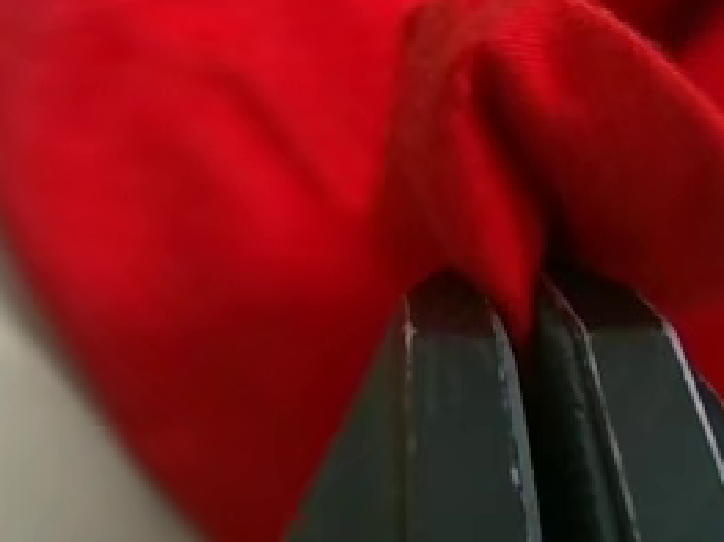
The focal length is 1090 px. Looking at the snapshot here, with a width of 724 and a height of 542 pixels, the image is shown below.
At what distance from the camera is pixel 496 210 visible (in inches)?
3.12

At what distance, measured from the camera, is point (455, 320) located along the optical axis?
0.246 ft

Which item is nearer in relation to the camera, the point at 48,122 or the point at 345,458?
the point at 345,458

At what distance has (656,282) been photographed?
8.5 cm

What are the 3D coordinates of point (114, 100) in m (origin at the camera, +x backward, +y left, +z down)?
(-0.147, 0.034, -0.023)

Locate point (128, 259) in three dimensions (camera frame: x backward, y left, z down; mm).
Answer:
(-138, 30, -2)

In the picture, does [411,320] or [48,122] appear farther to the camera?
[48,122]

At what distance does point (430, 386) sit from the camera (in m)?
0.07

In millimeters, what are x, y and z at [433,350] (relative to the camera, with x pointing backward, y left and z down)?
(-72, -5, 5)

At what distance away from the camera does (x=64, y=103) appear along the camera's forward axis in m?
0.15

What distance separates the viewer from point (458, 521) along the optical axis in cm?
6.1

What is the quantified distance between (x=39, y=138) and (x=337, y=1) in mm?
54

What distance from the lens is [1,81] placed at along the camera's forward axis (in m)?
0.15

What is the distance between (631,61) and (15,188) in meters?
0.09

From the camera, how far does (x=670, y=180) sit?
81 millimetres

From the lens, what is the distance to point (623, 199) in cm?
8.2

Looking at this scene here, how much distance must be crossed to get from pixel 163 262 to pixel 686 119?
0.08 meters

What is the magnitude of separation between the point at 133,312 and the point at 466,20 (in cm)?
6.8

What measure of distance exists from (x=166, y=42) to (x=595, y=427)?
10.5 cm

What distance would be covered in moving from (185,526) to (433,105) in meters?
0.07
